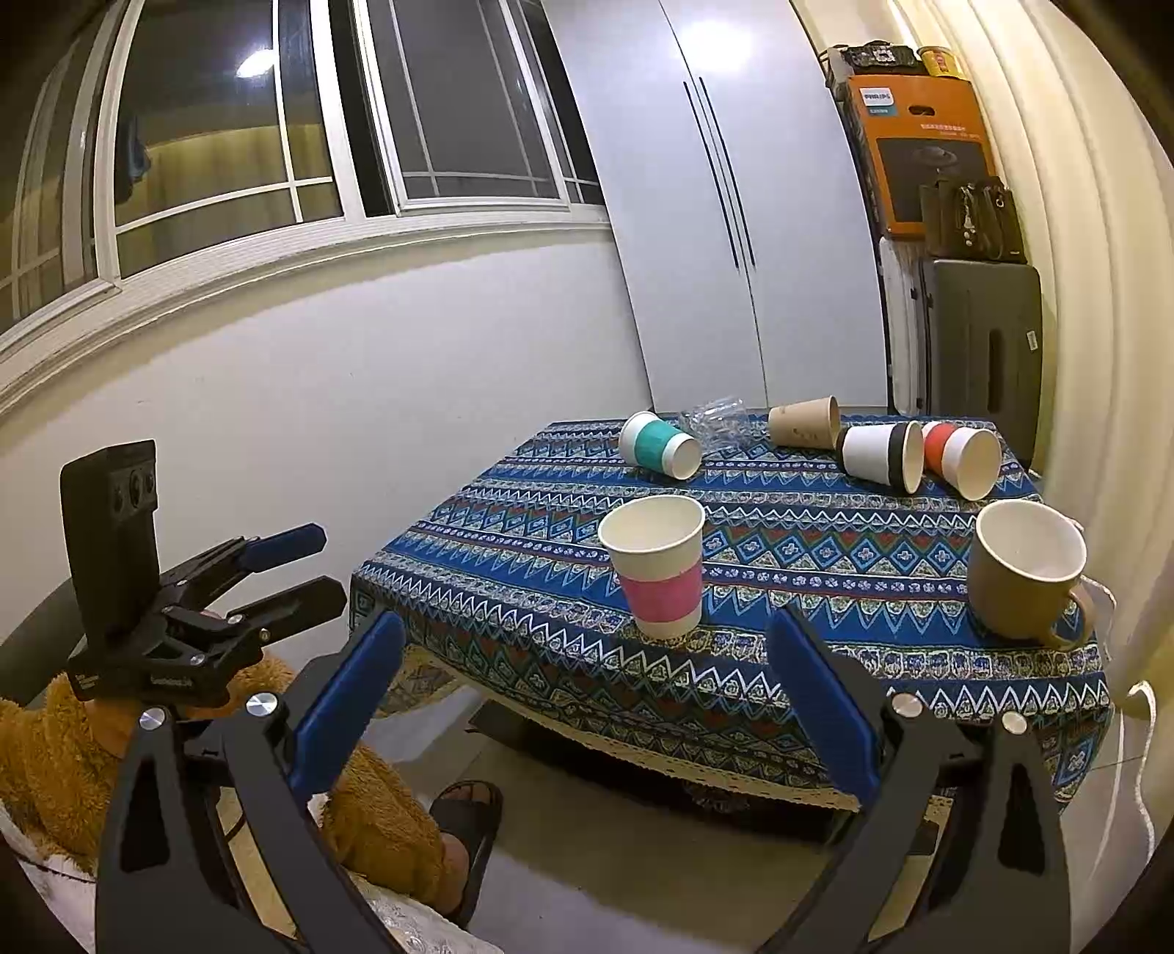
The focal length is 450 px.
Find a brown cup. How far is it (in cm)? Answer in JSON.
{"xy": [808, 422], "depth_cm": 49.9}
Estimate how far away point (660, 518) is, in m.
0.34
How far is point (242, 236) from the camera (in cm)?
59.1
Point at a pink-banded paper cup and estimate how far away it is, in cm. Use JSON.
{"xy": [670, 588], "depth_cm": 29.8}
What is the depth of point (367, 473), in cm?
87.5
